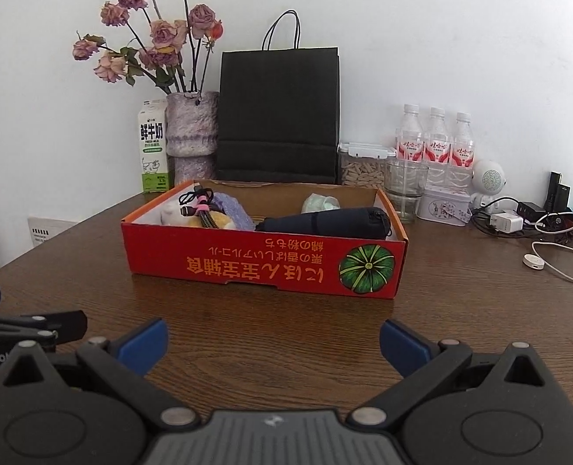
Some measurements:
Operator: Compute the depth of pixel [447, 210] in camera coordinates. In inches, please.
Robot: Roughly 23.3in.
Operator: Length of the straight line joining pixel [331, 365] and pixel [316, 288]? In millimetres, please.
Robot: Close to 111mm.
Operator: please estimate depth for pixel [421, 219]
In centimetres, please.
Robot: Roughly 62.0cm.
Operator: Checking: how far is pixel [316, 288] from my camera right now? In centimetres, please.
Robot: Approximately 35.4cm.
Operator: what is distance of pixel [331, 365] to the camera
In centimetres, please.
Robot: Depth: 25.4cm.
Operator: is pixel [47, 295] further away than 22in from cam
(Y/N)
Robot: N.
